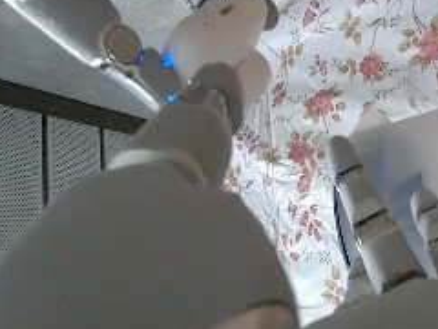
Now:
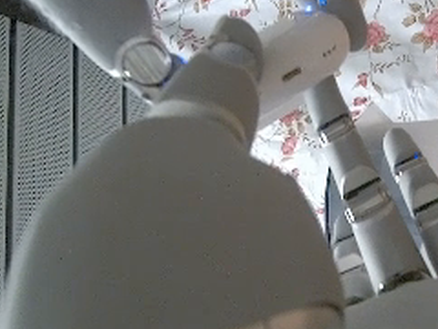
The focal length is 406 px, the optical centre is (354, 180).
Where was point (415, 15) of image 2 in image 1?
[409, 40]
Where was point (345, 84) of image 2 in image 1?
[351, 117]
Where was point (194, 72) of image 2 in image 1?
moved
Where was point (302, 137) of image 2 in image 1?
[316, 173]
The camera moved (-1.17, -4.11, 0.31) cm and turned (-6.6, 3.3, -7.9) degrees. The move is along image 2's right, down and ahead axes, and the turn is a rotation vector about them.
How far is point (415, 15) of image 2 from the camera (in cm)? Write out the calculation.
In image 1: (409, 40)
Lens distortion: small, but non-square pixels can throw off triangulation
Depth ≈ 73.9 cm
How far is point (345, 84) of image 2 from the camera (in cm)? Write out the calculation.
In image 1: (351, 117)
Lens distortion: small, but non-square pixels can throw off triangulation
Depth ≈ 76.9 cm
